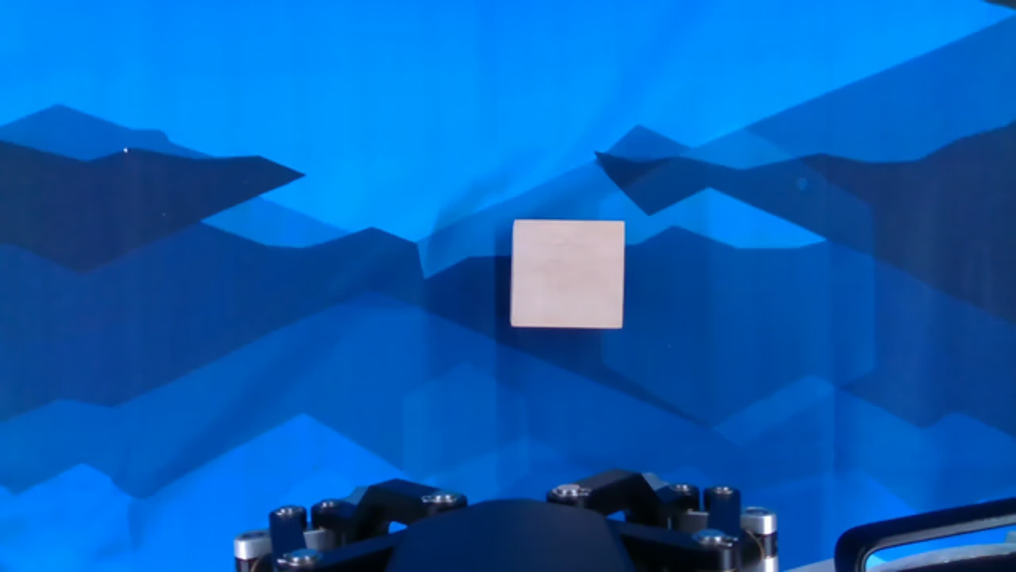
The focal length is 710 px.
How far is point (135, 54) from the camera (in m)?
0.438
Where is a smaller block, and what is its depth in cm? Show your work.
Pixel: (565, 251)
Endpoints: (511, 273), (622, 275)
Size in pixels = √((622 - 511)² + (275 - 273)²) = 111 px
Real size ≈ 6.1 cm
Distance = focal length · real size / size in pixels = 710 · 6.1 / 111 = 39.0 cm
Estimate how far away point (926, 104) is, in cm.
44.8
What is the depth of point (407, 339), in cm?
44.5
